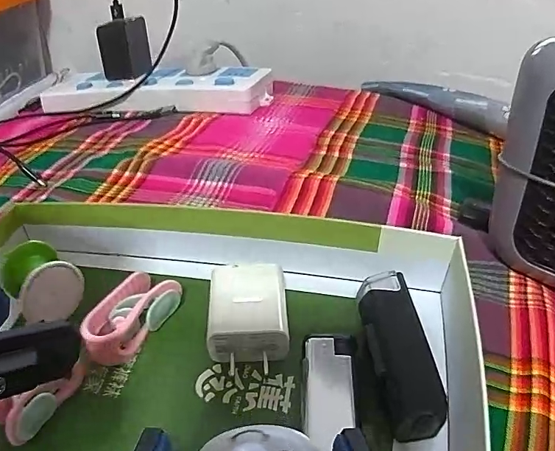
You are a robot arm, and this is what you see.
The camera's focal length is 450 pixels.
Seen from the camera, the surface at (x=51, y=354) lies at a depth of 120 millimetres.
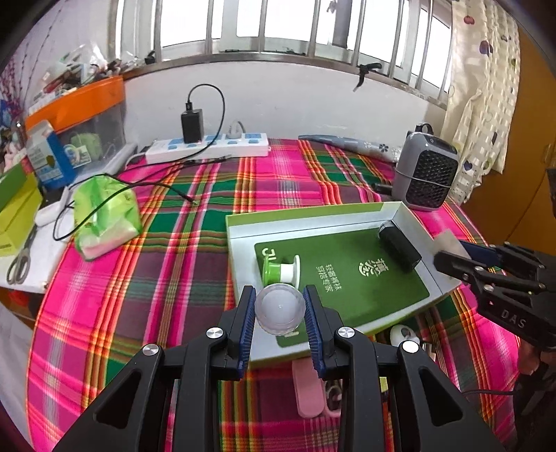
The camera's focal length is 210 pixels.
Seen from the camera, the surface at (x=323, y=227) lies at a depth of 260 millimetres.
